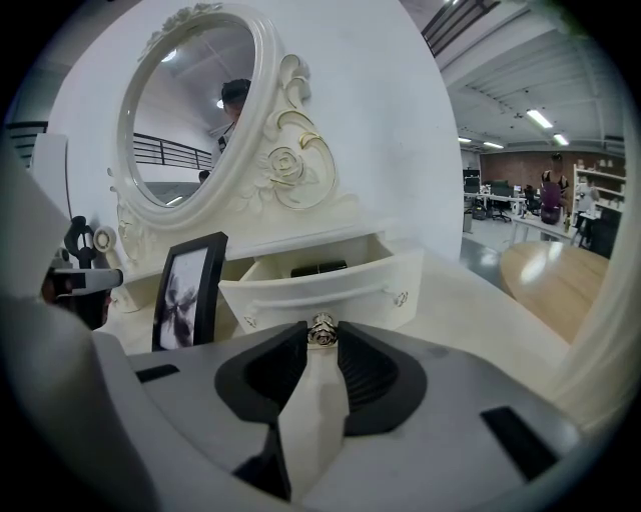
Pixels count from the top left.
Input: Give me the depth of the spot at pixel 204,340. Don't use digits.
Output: eleven centimetres
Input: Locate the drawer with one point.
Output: 321,291
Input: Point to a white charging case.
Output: white charging case not found
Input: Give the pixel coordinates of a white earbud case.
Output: no white earbud case visible
